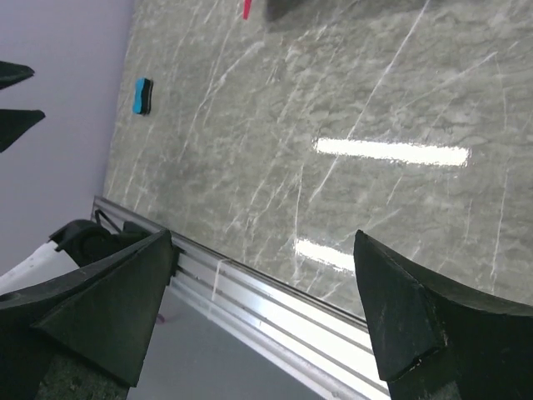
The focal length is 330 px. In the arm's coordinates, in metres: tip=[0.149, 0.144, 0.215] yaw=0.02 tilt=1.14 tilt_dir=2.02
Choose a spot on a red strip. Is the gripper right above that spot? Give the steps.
Red strip: at (245, 16)
Where the gripper would land: (422, 233)
Error right in the image ≈ -0.203 m
Error up in the image ≈ 0.288 m
Image right, in the arm's axes = (cos(yaw), sin(yaw)) = (cos(0.02), sin(0.02)) = (1.000, 0.020)
Image up, in the arm's axes = (-sin(yaw), cos(yaw)) = (-0.020, 1.000)
Move = error right * image right + error up * image up = -0.203 * (1.000, 0.020) + 0.288 * (-0.020, 1.000) = (-0.209, 0.284) m
Goal = tip + move = (0.149, 0.144) + (-0.209, 0.284) = (-0.060, 0.428) m
Length of the move = sqrt((-0.209)^2 + 0.284^2) = 0.353 m
Lined up (within 0.02 m)? 0.353 >= 0.02, so no
